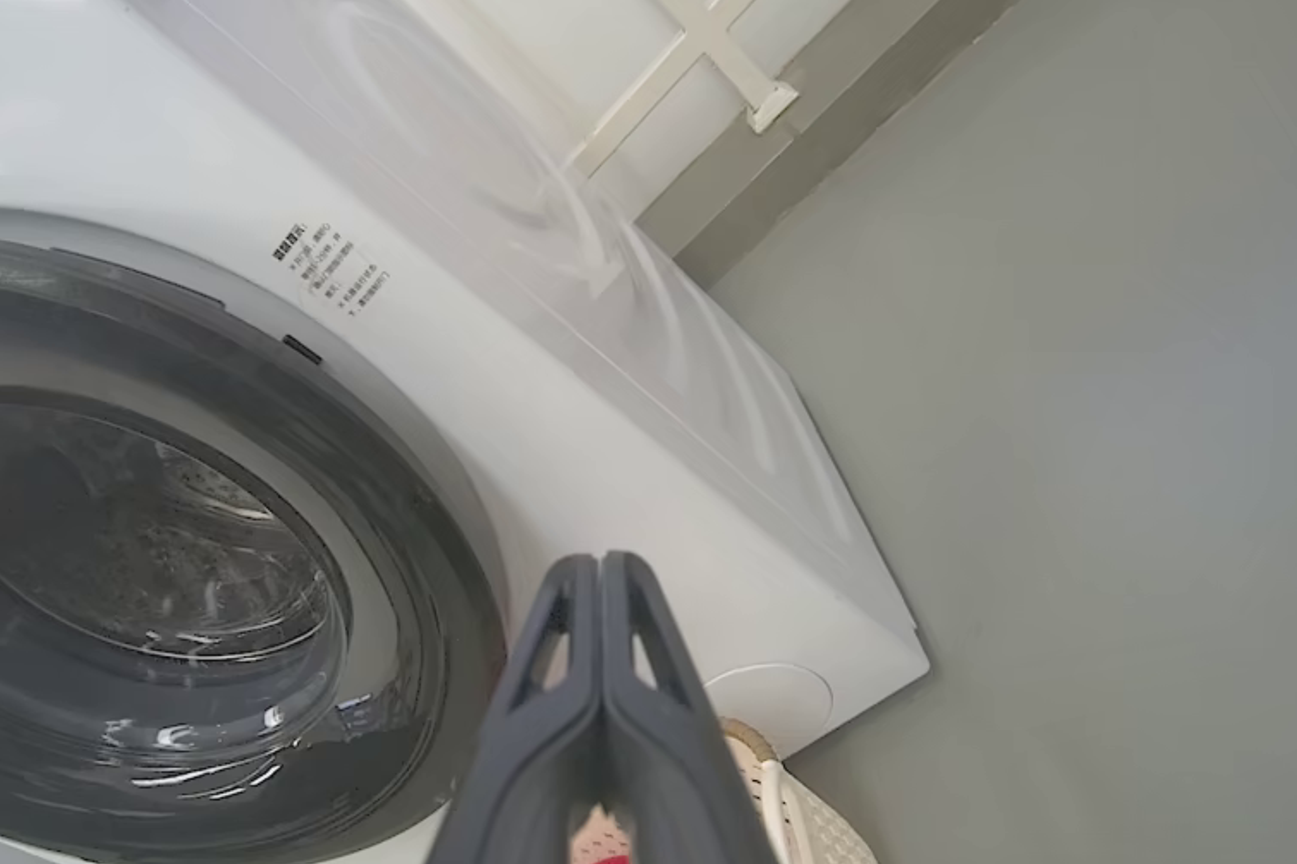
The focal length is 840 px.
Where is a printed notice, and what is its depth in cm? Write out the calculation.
Location: (318, 251)
Edge pixels: (288, 228), (371, 301)
Size in pixels = sqrt((371 - 288)**2 + (301 - 228)**2) = 111 px
True size ~ 4.6 cm
Distance from the camera = focal length * true size / size in pixels = 840 * 4.6 / 111 = 34.8 cm
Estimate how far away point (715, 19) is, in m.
1.020
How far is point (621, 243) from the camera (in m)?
0.642
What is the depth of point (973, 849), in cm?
47.6
